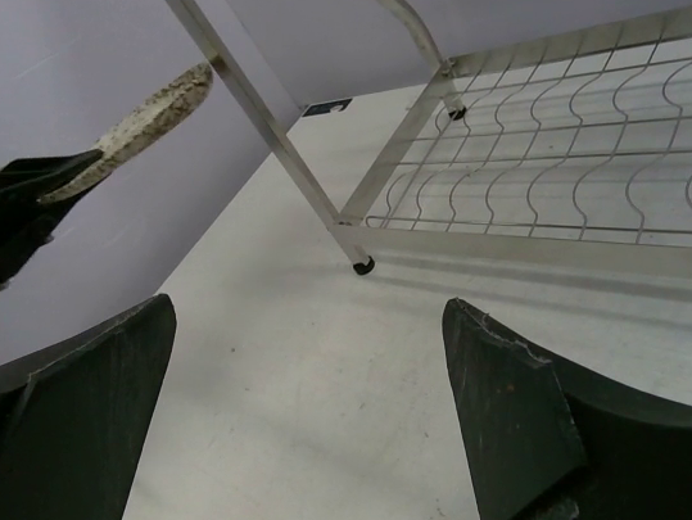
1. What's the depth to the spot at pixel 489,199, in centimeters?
52 centimeters
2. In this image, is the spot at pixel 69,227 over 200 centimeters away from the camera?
no
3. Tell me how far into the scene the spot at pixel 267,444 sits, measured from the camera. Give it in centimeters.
45 centimeters
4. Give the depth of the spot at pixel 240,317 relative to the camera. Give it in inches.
24 inches
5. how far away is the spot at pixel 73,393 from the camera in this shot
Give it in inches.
4 inches
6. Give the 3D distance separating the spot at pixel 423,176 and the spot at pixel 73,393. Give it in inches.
22 inches
